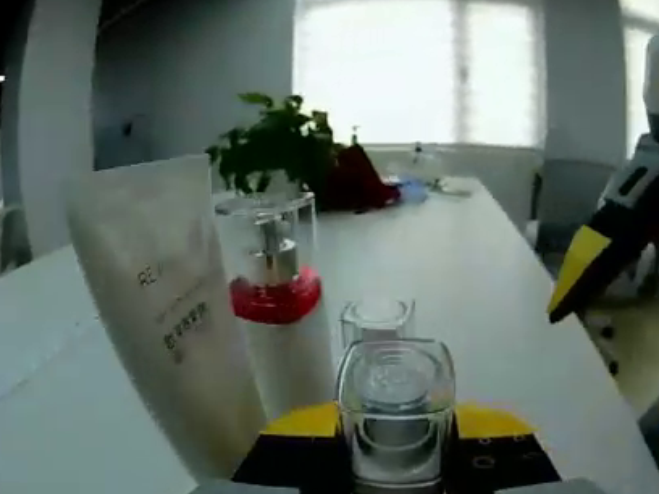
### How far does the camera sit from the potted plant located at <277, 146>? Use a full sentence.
The z-distance from the camera to the potted plant located at <277, 146> is 32.8 in.

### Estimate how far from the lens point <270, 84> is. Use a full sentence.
The picture puts point <270, 84> at a depth of 92.4 in.

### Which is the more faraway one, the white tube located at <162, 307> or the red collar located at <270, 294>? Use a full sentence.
Ranking the white tube located at <162, 307> and the red collar located at <270, 294> by depth, the farther comes out as the red collar.

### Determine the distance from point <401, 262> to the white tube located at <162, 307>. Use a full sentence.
A string stretched from point <401, 262> to the white tube located at <162, 307> would measure 19.1 in.

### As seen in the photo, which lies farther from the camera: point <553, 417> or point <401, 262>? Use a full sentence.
For point <553, 417> versus point <401, 262>, the deeper object is point <401, 262>.

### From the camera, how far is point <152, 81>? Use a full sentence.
The range from the camera to point <152, 81> is 102.6 in.

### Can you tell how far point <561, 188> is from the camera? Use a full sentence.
As far as I can tell, point <561, 188> is 52.8 in from the camera.

